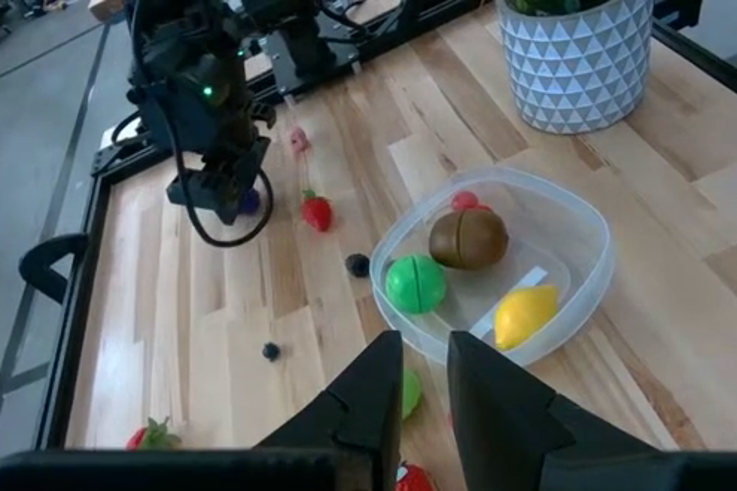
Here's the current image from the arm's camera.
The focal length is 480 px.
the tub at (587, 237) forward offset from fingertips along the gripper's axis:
297 mm
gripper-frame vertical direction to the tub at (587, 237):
down
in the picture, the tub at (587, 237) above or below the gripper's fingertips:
above
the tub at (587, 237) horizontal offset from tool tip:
right: 156 mm
